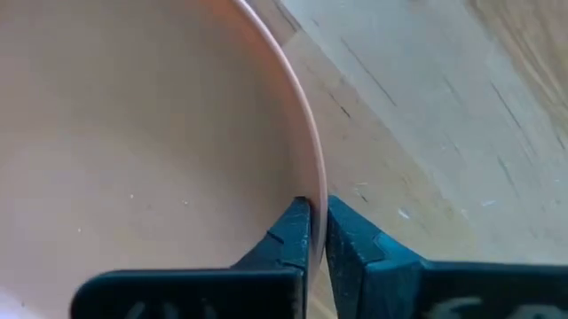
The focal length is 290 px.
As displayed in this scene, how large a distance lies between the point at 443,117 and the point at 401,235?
0.049 metres

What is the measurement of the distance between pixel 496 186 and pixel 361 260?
0.260ft

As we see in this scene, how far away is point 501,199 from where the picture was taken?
0.109 m

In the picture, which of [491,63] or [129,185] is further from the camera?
[129,185]

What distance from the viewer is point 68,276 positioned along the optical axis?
5.36 inches

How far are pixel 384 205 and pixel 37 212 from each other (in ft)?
0.505

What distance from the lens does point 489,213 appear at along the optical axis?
4.36 inches

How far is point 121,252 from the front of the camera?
13.0 cm

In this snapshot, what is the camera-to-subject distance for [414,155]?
0.109m

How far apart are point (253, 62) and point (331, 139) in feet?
0.135

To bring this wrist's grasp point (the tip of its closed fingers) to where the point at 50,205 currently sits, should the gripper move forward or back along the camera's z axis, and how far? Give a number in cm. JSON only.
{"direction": "forward", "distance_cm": 1.9}

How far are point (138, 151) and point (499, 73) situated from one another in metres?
0.140

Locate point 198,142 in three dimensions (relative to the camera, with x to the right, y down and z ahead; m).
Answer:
(-0.036, -0.007, 0.115)

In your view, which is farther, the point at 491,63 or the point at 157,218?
the point at 157,218

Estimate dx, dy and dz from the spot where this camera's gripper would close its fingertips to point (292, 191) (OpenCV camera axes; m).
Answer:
(-0.009, -0.006, 0.006)

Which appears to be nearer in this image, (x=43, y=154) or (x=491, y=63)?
(x=491, y=63)

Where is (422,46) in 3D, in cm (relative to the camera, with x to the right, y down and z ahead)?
(4.7, -4.0, 10.0)

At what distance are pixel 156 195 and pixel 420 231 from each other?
0.110m

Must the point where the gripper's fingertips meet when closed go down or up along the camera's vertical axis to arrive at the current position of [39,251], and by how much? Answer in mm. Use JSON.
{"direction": "down", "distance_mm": 24}

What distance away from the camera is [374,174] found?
0.365 feet

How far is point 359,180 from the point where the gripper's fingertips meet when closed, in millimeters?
20

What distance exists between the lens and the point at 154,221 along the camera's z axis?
12.5 centimetres

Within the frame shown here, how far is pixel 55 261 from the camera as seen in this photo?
135 mm

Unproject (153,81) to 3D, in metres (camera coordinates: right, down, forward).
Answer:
(-0.053, -0.031, 0.111)

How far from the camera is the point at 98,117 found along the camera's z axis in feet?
0.384
